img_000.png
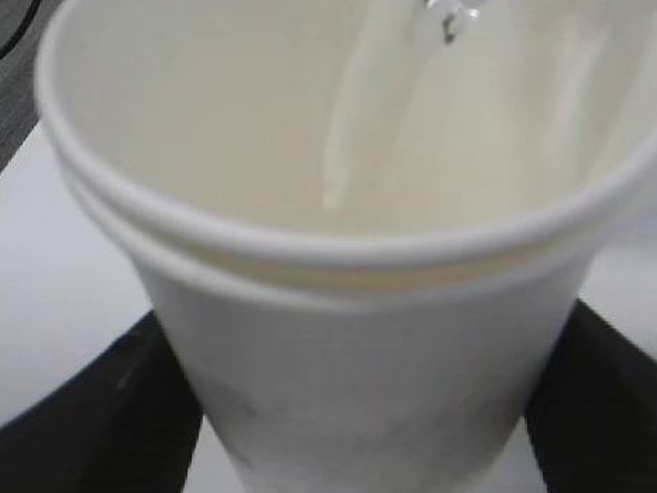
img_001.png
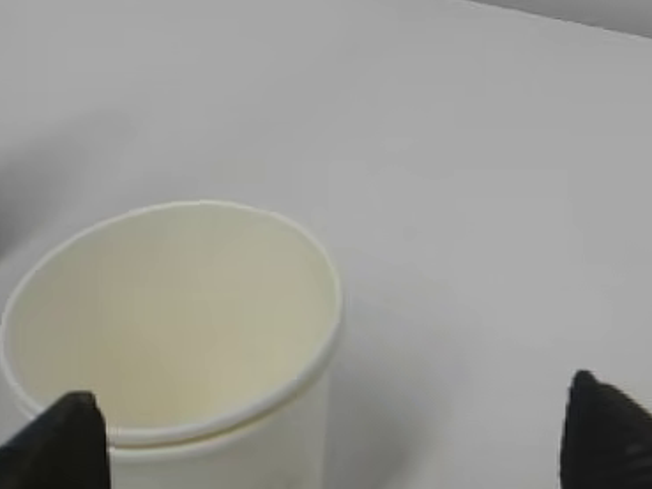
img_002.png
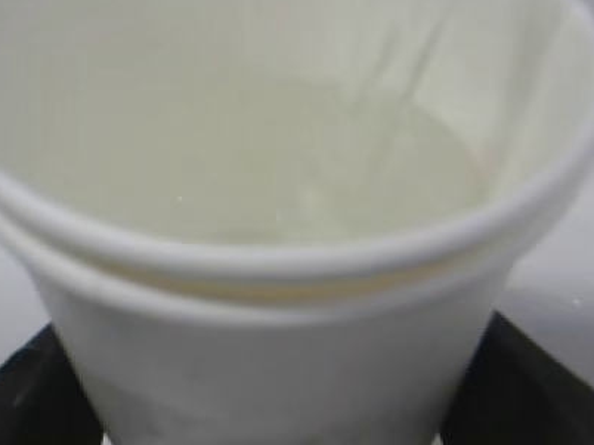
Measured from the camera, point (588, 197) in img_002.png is 20.6cm away.
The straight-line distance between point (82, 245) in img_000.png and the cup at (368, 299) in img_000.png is 19.1cm.
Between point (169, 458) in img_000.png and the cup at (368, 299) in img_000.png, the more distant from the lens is point (169, 458) in img_000.png.
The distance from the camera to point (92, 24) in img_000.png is 8.8cm.
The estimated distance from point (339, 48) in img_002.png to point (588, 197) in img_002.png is 11.9cm.
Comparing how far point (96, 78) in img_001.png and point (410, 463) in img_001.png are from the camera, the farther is point (96, 78) in img_001.png.
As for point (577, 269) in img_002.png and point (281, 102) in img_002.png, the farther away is point (577, 269) in img_002.png.
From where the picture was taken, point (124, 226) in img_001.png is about 21.2cm away.
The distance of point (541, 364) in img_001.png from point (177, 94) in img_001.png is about 24.3cm.
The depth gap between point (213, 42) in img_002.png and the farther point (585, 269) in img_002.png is 7.4cm.
